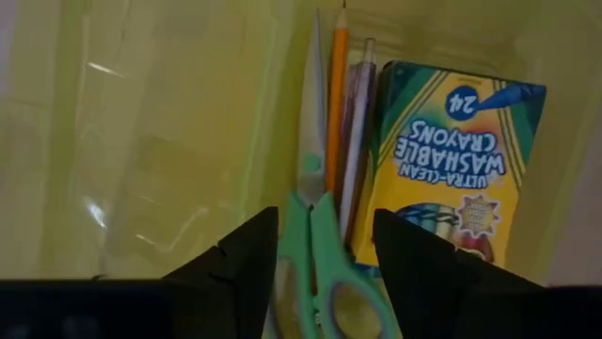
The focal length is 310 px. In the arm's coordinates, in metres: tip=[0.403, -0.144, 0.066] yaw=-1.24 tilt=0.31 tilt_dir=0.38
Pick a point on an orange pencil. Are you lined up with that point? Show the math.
Orange pencil: pixel (337, 104)
Spot straight below the gripper: (324, 206)
Gap right in the picture ≈ 0.006 m
Gap up in the picture ≈ 0.053 m
Picture right, in the arm's axes = (cos(yaw), sin(yaw)) = (cos(-1.24), sin(-1.24)) = (0.325, -0.946)
Picture up, in the arm's axes = (-sin(yaw), cos(yaw)) = (0.946, 0.325)
Move = gap right × picture right + gap up × picture up = 0.006 × (0.325, -0.946) + 0.053 × (0.946, 0.325) = (0.052, 0.012) m
Target = tip + move = (0.403, -0.144) + (0.052, 0.012) = (0.455, -0.132) m
Distance to move = √(0.052² + 0.012²) = 0.053 m
Lined up (within 0.02 m)? 0.053 ≥ 0.02, so no
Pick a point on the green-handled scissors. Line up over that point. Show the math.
Green-handled scissors: pixel (315, 255)
Spot straight below the gripper: (324, 206)
Gap right in the picture ≈ -0.005 m
Gap up in the picture ≈ -0.026 m
Picture right, in the arm's axes = (cos(yaw), sin(yaw)) = (cos(-1.24), sin(-1.24)) = (0.325, -0.946)
Picture up, in the arm's axes = (-sin(yaw), cos(yaw)) = (0.946, 0.325)
Move = gap right × picture right + gap up × picture up = -0.005 × (0.325, -0.946) + (-0.026) × (0.946, 0.325) = (-0.026, -0.004) m
Target = tip + move = (0.403, -0.144) + (-0.026, -0.004) = (0.377, -0.148) m
Distance to move = √((-0.026)² + (-0.004)²) = 0.026 m
Lined up before the move (within 0.02 m)? 0.026 ≥ 0.02, so no
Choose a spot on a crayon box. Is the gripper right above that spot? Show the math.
Crayon box: pixel (451, 161)
Spot straight below the gripper: (324, 206)
Gap right in the picture ≈ 0.059 m
Gap up in the picture ≈ 0.023 m
Picture right, in the arm's axes = (cos(yaw), sin(yaw)) = (cos(-1.24), sin(-1.24)) = (0.325, -0.946)
Picture up, in the arm's axes = (-sin(yaw), cos(yaw)) = (0.946, 0.325)
Move = gap right × picture right + gap up × picture up = 0.059 × (0.325, -0.946) + 0.023 × (0.946, 0.325) = (0.041, -0.048) m
Target = tip + move = (0.403, -0.144) + (0.041, -0.048) = (0.444, -0.192) m
Distance to move = √(0.041² + (-0.048)²) = 0.063 m
Lined up (within 0.02 m)? 0.063 ≥ 0.02, so no
